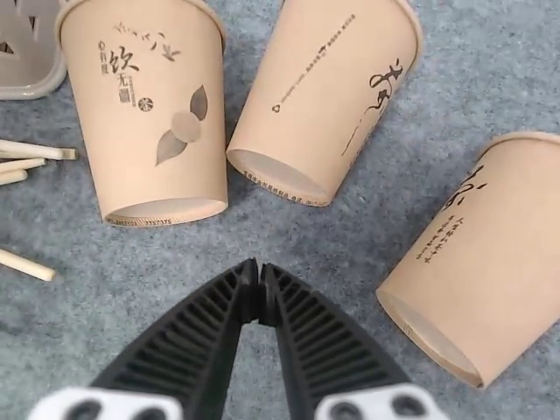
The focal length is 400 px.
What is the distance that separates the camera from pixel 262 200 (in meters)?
0.20

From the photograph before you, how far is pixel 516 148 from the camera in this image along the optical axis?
0.16 m

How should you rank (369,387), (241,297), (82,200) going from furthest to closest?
(82,200) > (241,297) > (369,387)

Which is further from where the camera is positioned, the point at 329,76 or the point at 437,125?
the point at 437,125

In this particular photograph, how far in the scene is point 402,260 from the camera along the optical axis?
166mm

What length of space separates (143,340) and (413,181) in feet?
0.53

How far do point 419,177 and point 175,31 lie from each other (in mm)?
137

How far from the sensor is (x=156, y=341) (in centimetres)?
9.2

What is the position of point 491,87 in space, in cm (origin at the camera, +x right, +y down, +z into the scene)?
(12.4, -6.9, 23.0)

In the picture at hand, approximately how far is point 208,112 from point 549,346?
0.19m

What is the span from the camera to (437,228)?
0.528 ft

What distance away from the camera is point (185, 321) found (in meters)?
0.10

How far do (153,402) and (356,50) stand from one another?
141mm

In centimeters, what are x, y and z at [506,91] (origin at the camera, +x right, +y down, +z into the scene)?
(13.2, -6.6, 23.0)

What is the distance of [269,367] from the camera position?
176mm

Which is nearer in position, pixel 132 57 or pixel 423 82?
pixel 132 57

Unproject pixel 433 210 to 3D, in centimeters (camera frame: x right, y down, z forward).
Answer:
(8.1, 0.2, 20.4)

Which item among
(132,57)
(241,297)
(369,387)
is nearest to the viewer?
(369,387)

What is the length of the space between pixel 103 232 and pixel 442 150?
0.18 m

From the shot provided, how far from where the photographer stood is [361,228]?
198 millimetres

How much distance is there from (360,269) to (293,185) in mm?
52

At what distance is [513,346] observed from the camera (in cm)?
13.9

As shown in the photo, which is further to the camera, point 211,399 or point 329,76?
point 329,76
